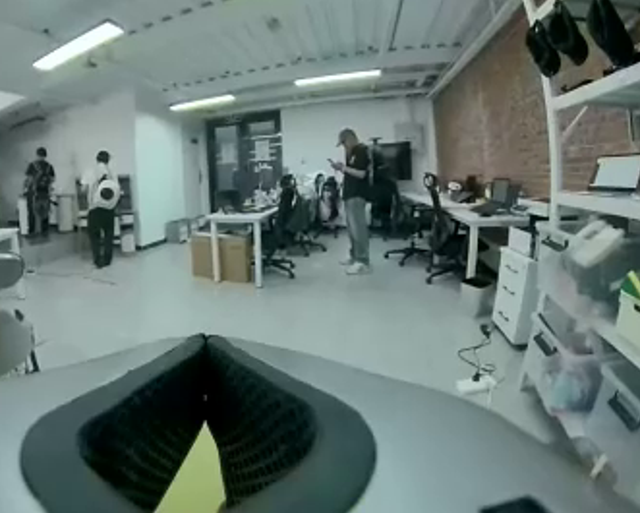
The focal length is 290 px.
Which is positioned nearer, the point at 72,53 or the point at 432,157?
the point at 72,53

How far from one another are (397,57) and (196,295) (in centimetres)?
404.5

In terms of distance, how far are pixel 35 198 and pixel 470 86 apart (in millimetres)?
6529

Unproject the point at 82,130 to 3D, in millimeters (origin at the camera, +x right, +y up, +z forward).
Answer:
(-3912, 2074, 3499)

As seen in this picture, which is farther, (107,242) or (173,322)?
(107,242)

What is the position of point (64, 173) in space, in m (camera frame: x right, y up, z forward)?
(-4.381, 1.349, 3.647)

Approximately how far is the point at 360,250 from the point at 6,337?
3.267 metres

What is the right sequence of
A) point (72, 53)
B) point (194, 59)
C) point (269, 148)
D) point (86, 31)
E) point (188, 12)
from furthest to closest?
point (269, 148) → point (194, 59) → point (188, 12) → point (72, 53) → point (86, 31)

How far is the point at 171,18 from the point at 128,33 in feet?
1.914

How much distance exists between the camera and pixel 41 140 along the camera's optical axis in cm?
343.4

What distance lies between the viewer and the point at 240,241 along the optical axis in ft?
9.662

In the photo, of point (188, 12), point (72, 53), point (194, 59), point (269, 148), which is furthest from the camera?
point (269, 148)

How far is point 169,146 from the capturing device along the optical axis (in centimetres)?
452.6

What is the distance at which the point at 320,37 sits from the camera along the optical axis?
305.8 centimetres

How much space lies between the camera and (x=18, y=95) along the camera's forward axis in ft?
7.915

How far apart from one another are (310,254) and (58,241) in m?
3.797

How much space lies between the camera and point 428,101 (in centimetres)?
492.1

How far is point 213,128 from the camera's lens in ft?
15.752

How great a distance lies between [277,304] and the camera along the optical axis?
2638 mm

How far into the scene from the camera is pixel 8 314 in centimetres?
56.6

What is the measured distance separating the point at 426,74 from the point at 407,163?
1496 millimetres

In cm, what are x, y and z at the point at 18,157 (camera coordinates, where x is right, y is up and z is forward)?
(-577.8, 176.6, 345.8)

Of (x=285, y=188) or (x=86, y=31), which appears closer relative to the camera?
(x=86, y=31)
